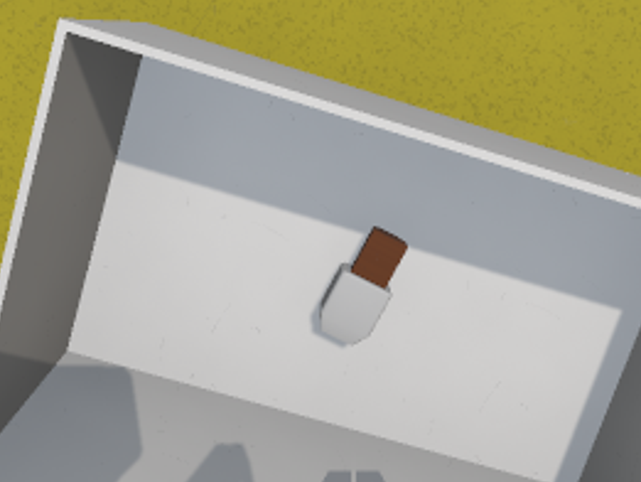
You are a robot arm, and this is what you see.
In this picture, how far from the camera is the bin @ (x=477, y=389)? (Unit: centimeters) Just the number.
29.5

How far is the plug @ (x=362, y=288) from where the picture was taken? (Unit: centimeters) Just the number.
27.2

From the camera's point of view, is point (x=266, y=426) more than 20 centimeters away? Reply YES or NO.
YES

